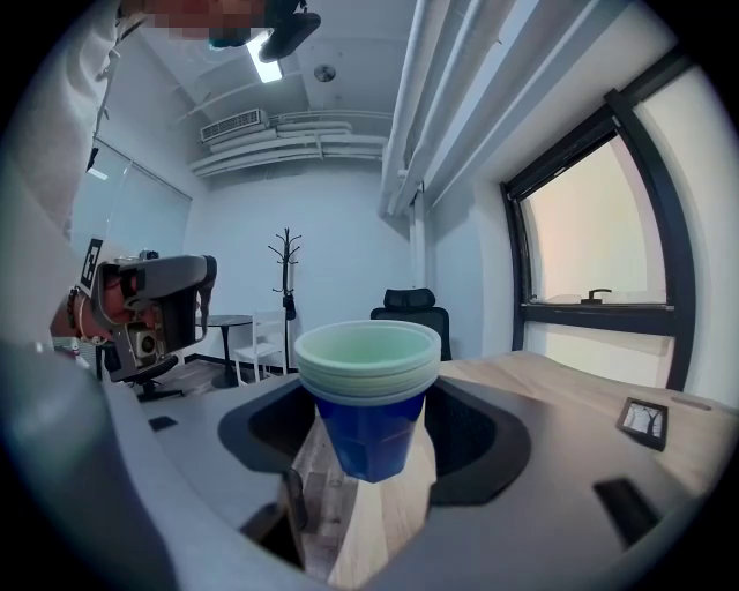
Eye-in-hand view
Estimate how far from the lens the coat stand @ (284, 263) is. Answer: The coat stand @ (284, 263) sits about 1.78m away.
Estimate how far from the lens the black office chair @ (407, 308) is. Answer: The black office chair @ (407, 308) sits about 1.15m away.
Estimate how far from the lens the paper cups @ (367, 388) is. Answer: The paper cups @ (367, 388) sits about 0.06m away.
